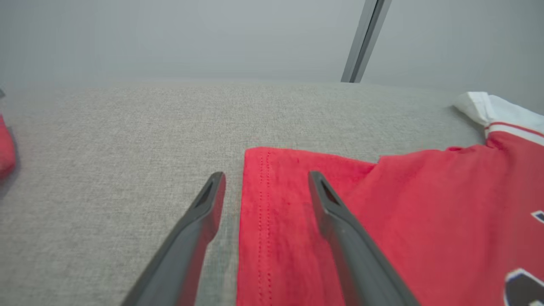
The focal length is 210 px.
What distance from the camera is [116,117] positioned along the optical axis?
203 millimetres

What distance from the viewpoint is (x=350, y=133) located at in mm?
199

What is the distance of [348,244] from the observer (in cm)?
6.6

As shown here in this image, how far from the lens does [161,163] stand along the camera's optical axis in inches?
6.23

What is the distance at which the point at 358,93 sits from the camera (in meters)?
0.27

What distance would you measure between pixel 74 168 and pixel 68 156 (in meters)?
0.02

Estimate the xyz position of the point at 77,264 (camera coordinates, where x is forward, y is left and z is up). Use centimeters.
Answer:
(10.5, 10.2, -6.2)

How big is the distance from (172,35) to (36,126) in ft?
1.15

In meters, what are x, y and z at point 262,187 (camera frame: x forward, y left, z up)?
(0.137, 0.006, -0.026)

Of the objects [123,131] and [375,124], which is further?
[375,124]

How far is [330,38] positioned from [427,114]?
0.34 meters

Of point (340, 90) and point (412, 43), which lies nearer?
point (340, 90)

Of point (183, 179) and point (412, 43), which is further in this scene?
point (412, 43)

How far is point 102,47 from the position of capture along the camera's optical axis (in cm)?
45.3

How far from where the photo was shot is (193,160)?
0.16 meters

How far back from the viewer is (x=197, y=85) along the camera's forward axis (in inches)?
10.43

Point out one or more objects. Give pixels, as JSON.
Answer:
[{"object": "jersey", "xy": [295, 193]}]

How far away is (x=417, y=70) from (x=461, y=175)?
55.1 centimetres
